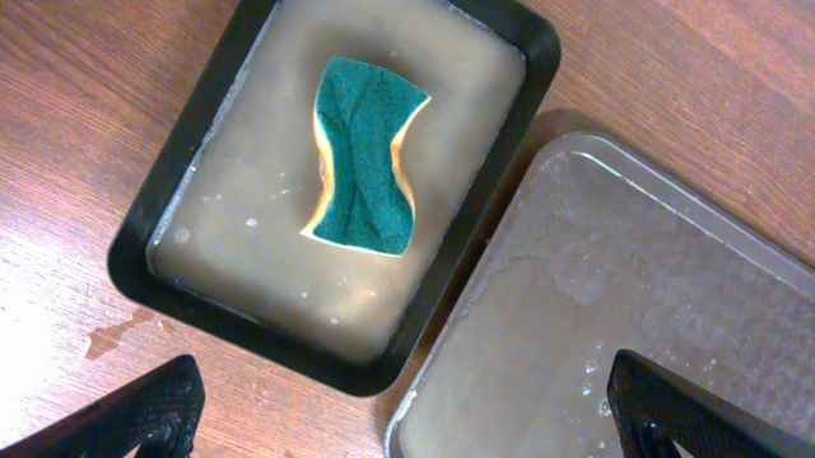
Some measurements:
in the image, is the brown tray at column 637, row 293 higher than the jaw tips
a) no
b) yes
b
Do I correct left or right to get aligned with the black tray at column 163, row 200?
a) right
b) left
b
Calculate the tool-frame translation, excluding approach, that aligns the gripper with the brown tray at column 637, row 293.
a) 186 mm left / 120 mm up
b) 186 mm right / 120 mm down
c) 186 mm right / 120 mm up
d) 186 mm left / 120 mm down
b
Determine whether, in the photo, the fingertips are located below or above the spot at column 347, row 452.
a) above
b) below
a
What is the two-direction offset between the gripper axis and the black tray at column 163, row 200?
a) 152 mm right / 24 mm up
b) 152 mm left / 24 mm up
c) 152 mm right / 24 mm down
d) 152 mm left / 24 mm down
d
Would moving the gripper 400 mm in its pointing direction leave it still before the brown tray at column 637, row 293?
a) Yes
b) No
b
